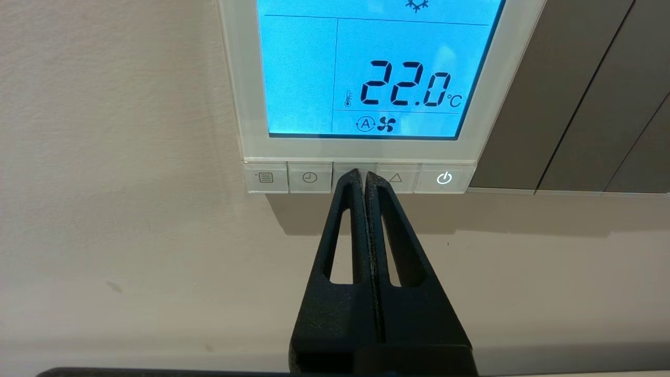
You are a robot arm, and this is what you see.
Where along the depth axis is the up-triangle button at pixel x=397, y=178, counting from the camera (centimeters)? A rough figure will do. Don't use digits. thirteen centimetres
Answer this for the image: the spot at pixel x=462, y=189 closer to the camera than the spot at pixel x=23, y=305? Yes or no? yes
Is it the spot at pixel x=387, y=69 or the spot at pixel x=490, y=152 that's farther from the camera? the spot at pixel x=490, y=152
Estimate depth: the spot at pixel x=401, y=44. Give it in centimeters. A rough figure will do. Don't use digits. ten centimetres
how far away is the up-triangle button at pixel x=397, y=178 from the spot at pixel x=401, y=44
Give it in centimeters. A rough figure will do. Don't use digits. five centimetres
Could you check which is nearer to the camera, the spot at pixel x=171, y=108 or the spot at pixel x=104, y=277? the spot at pixel x=171, y=108
